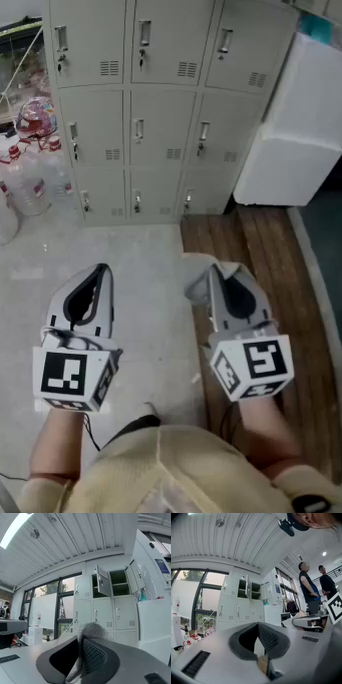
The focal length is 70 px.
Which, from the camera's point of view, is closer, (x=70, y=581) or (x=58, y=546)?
(x=58, y=546)

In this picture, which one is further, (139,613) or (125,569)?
(125,569)

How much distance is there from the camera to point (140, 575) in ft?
2.23

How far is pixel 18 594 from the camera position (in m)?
2.90

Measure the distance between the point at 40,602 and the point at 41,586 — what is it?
81.9 centimetres

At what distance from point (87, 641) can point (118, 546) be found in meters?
2.37

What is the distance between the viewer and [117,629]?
2.514ft

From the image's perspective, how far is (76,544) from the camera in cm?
152.2

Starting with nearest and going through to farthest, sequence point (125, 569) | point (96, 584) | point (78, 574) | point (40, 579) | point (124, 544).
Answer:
1. point (125, 569)
2. point (96, 584)
3. point (124, 544)
4. point (78, 574)
5. point (40, 579)

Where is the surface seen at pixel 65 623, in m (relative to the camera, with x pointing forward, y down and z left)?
(1.791, 0.709, 0.541)

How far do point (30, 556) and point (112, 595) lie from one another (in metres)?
2.55

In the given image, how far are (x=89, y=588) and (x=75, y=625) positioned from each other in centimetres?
60.9

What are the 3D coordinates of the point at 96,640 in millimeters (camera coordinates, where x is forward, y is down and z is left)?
(86, 58, -16)

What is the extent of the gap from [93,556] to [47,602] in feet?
7.02

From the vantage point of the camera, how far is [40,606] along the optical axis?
233.0 centimetres

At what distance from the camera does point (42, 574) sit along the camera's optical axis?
226.6 cm

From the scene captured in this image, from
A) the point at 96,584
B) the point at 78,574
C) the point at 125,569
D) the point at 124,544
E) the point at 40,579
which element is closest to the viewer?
the point at 125,569

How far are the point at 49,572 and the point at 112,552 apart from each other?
2136 mm

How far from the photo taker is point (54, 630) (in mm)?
1773

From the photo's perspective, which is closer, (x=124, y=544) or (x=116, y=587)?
(x=116, y=587)

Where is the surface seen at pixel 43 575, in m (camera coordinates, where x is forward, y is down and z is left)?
(2.407, -0.927, 1.678)

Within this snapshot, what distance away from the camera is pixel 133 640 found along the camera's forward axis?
0.66 metres

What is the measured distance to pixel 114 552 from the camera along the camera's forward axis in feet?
5.29
